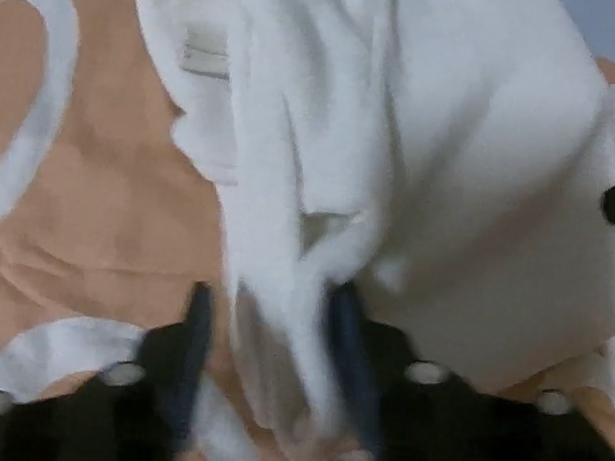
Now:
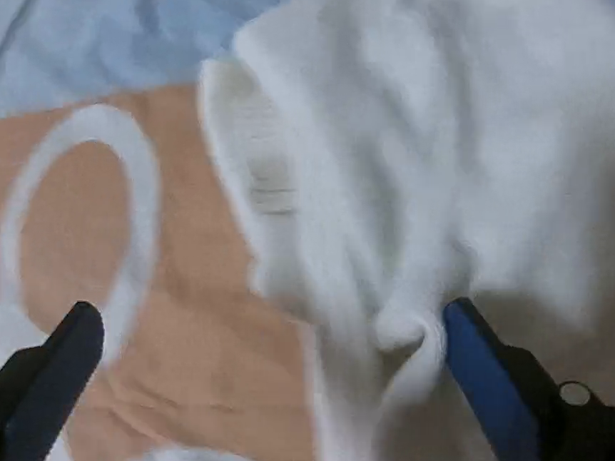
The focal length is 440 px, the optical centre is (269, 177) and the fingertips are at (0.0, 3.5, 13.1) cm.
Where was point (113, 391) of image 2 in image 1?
[2, 252]
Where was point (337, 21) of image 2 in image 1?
out of view
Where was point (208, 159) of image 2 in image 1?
[134, 26]
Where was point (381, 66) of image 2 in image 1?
out of view
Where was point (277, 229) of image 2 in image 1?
[206, 89]
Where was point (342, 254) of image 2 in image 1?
[275, 112]
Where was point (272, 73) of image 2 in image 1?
out of view
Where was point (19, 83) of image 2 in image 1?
out of view
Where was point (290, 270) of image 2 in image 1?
[217, 127]
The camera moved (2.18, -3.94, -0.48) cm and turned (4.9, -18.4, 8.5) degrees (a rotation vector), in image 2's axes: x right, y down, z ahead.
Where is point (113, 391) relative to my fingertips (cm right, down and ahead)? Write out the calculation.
In image 1: (2, 252)
Lens distortion: too large to triangulate
Depth ~ 15.9 cm
Right of the camera ~ -6.5 cm
Down from the camera ~ 8.9 cm
Offset = (right, down, depth) - fingertips = (-6.5, 8.9, 15.9) - (0.0, 3.5, 13.1) = (-6.5, 5.4, 2.8) cm
Between the fingers? no
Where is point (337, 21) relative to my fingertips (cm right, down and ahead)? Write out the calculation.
In image 1: out of view, so can't triangulate
Depth ~ 18.1 cm
Right of the camera ~ 3.0 cm
Down from the camera ~ -6.7 cm
Offset = (right, down, depth) - fingertips = (3.0, -6.7, 18.1) - (0.0, 3.5, 13.1) = (3.0, -10.2, 5.0) cm
Between the fingers? no
